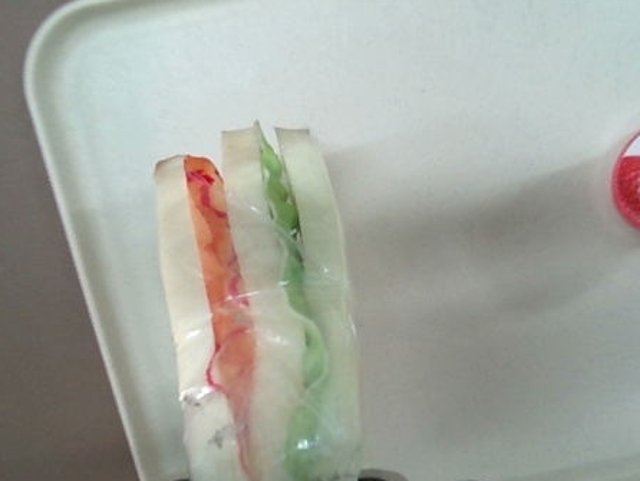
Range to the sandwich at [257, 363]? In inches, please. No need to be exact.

approximately 5 inches

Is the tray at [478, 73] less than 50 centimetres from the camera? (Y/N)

Y

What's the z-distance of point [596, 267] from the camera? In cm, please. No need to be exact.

approximately 25 centimetres

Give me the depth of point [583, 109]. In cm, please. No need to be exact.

approximately 23 centimetres

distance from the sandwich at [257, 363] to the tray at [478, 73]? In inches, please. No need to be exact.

approximately 7 inches

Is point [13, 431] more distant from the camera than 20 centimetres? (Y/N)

Y

